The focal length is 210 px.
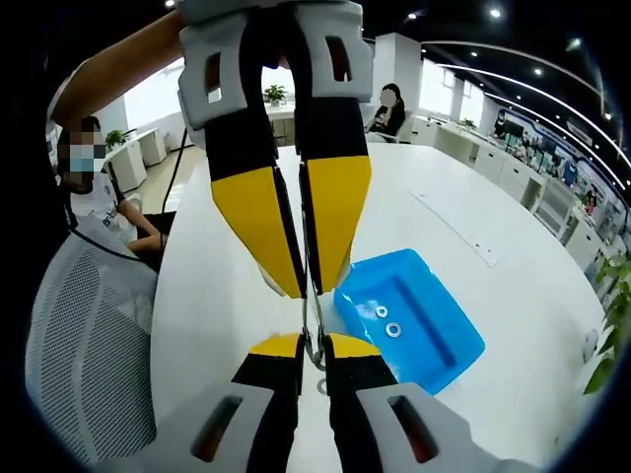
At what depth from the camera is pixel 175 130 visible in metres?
3.03

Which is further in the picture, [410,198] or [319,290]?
[410,198]

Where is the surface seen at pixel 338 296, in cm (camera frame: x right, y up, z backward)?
(2.3, -6.1, -22.6)

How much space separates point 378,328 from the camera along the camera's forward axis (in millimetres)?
225

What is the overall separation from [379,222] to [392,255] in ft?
0.50

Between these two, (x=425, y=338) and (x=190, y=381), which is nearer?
(x=190, y=381)

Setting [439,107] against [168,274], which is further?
[439,107]

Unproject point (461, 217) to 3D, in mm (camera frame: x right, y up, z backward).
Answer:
(356, 59, -425)

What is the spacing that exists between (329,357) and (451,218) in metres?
0.47

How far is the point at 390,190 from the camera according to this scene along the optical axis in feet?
1.62

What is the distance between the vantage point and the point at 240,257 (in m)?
0.31

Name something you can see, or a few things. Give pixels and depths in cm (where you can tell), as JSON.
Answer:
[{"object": "washer", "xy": [322, 385]}, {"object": "container", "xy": [439, 340], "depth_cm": 20.6}, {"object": "thin metal tweezers", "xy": [305, 315]}, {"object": "power strip", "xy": [449, 227], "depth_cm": 39.2}]

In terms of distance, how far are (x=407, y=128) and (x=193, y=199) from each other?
4.13m

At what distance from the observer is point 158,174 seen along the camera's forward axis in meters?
2.50

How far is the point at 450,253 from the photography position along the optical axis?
1.082 ft

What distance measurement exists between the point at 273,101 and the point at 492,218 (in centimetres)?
308.6

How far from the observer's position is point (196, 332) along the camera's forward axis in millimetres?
208

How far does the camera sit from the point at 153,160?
9.210 ft
